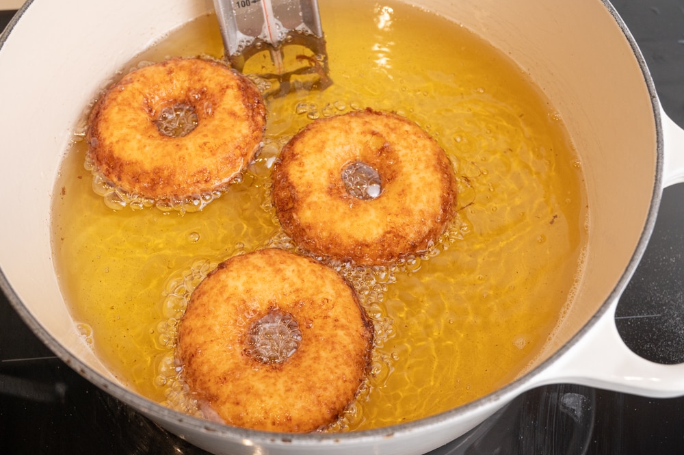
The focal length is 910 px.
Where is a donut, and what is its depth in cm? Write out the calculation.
Position in the image: (274, 343)
Edges: (180, 325), (369, 359)
Size in pixels = sqrt((369 - 180)**2 + (359 - 325)**2) = 192 px
Actual size ~ 8.4 cm
Distance = focal length * actual size / size in pixels = 910 * 8.4 / 192 = 39.8 cm
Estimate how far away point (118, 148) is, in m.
0.454
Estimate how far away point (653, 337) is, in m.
0.432
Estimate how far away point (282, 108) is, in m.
0.495
